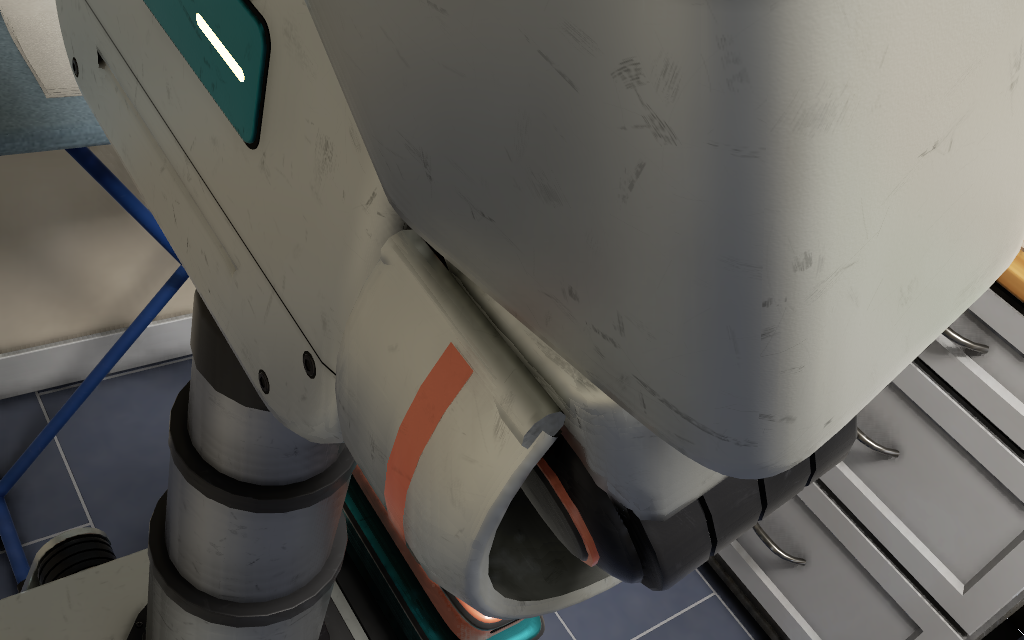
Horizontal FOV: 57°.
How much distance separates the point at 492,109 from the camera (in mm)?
165

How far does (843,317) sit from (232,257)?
342 millimetres

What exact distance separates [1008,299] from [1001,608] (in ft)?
1.489

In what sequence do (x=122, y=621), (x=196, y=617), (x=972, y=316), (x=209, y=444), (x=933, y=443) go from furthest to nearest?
(x=933, y=443) > (x=972, y=316) > (x=122, y=621) > (x=196, y=617) > (x=209, y=444)

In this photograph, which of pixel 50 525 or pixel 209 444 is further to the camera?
pixel 50 525

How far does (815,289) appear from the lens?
0.150m

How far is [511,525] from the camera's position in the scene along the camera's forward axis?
38.8cm

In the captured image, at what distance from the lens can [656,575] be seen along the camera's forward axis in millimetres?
303

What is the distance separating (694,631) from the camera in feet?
5.885

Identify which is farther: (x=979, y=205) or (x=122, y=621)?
(x=122, y=621)

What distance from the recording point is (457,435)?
10.37 inches

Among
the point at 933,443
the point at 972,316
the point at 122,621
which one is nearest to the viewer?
the point at 122,621

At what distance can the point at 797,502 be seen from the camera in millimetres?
1624

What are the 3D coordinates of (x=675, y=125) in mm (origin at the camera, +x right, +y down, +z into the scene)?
(22, -26, 126)

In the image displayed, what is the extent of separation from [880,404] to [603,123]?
143.4 centimetres

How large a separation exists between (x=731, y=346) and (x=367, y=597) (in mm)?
939

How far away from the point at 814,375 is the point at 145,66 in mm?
420

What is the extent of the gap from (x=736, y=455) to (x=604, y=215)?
61mm

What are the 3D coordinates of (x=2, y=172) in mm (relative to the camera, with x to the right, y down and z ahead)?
(-778, -225, 1449)

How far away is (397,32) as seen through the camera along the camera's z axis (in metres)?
0.177

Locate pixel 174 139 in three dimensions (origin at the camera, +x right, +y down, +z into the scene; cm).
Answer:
(-16.8, -9.0, 47.3)

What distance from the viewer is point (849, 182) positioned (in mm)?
135

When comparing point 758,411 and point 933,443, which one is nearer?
point 758,411
